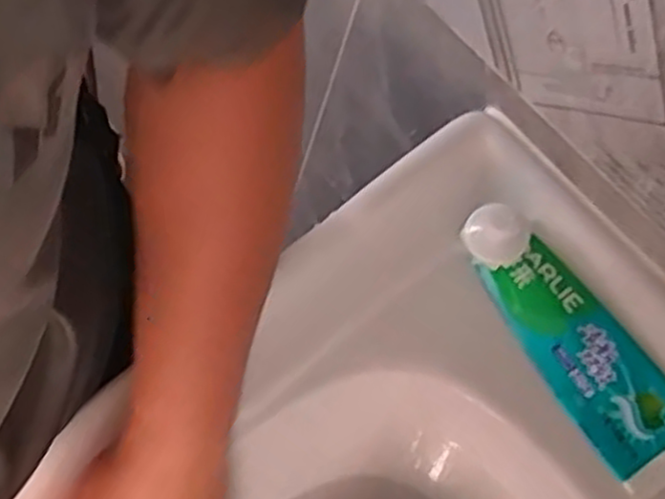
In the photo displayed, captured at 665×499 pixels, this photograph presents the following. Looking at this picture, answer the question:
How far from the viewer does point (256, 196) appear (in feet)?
1.119

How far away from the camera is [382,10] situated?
516 millimetres

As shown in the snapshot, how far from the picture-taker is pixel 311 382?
464mm

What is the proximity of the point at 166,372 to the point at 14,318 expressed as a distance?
125mm

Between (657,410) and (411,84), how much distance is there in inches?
10.04

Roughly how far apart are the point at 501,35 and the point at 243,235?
211 mm

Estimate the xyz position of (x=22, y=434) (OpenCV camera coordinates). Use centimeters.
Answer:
(-13.9, 8.3, 33.1)

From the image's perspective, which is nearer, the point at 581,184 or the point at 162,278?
the point at 162,278

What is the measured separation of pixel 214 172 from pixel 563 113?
0.222 m

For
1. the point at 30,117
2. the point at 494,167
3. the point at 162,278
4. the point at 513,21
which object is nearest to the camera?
the point at 30,117

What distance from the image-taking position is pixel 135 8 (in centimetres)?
25.9

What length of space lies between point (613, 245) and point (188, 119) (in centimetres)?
27.7

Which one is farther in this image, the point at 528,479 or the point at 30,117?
the point at 528,479

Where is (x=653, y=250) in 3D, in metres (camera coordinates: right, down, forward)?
(0.182, -0.001, 0.466)

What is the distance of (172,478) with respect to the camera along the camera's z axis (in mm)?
362

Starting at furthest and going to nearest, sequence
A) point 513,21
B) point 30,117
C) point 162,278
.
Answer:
1. point 513,21
2. point 162,278
3. point 30,117

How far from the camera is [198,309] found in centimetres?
34.7

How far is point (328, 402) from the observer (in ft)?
1.542

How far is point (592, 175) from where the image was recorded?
46.5 centimetres

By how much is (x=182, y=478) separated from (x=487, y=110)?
0.292 m

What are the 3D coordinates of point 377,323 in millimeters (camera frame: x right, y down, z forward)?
(25, 43, 457)

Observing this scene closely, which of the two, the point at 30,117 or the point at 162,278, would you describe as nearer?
the point at 30,117

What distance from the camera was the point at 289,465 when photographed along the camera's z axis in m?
0.479
